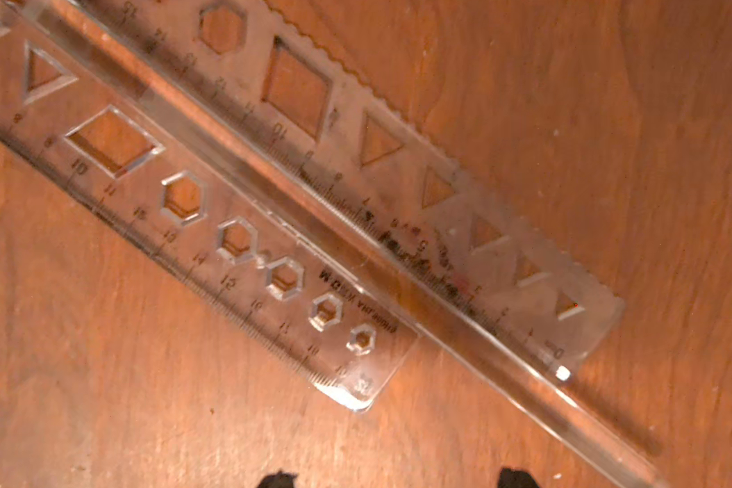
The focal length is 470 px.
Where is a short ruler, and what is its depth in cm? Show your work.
Pixel: (146, 83)
Edge pixels: (150, 257), (314, 44)
Apparent size = √((314 - 150)² + (257 - 44)²) = 269 px
Actual size ≈ 7.2 cm
Depth = focal length × actual size / apparent size = 470 × 7.2 / 269 = 12.6 cm
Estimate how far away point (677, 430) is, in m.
0.143
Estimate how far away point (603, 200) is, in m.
0.135
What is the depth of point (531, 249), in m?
0.135
